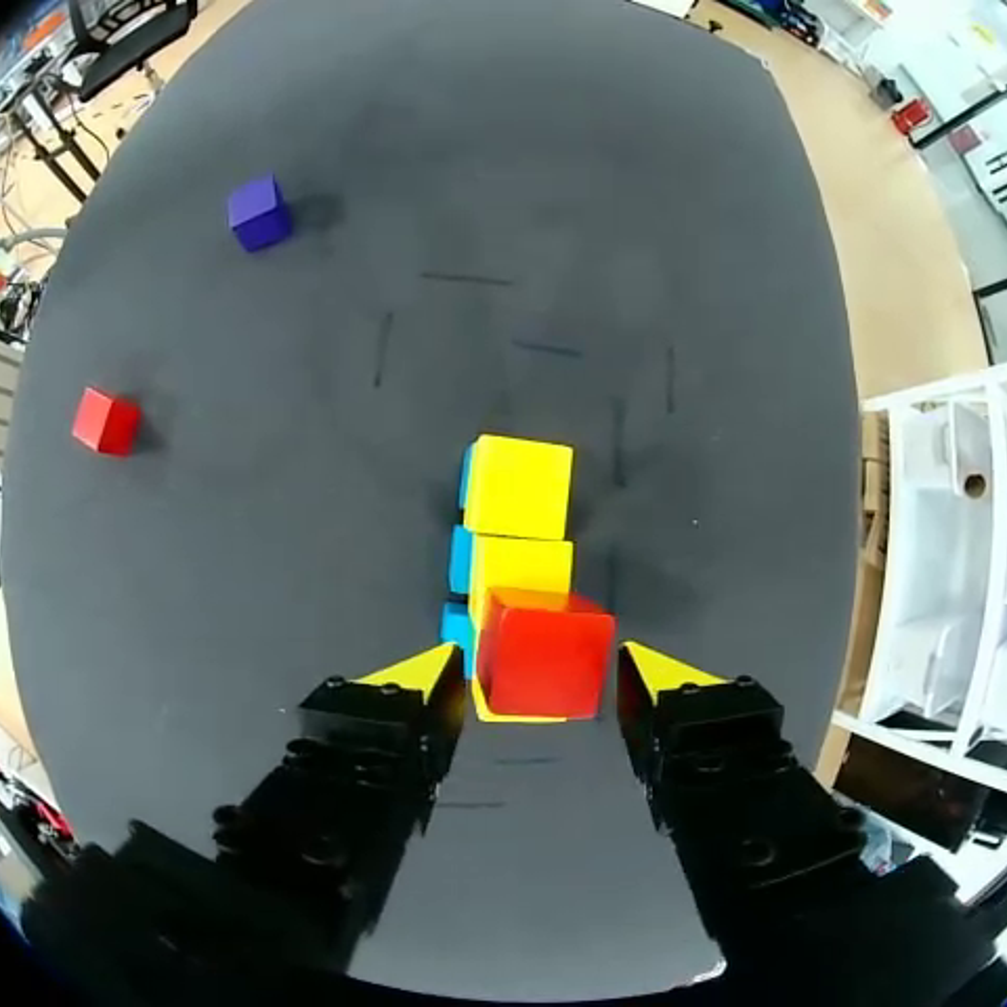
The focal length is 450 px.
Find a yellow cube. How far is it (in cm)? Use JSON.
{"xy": [517, 498], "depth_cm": 13.6}
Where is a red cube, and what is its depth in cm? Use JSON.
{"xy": [546, 645], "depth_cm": 10.5}
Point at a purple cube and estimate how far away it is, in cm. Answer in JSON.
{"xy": [256, 210], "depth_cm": 16.5}
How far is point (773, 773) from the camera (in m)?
0.061
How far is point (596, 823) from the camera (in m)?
0.225
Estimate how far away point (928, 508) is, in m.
1.099
